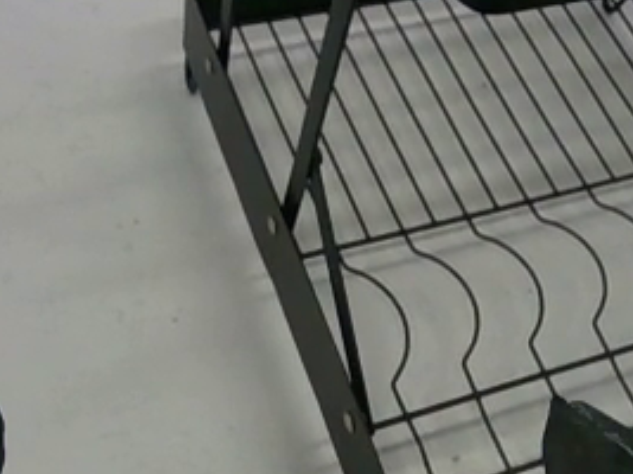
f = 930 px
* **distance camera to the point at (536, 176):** 50.7 cm.
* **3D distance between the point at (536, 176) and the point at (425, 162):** 6.2 cm.
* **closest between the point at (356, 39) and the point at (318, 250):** The point at (318, 250).
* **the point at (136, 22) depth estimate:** 53.5 cm.
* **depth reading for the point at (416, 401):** 42.2 cm.
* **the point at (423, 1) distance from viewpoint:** 56.9 cm.
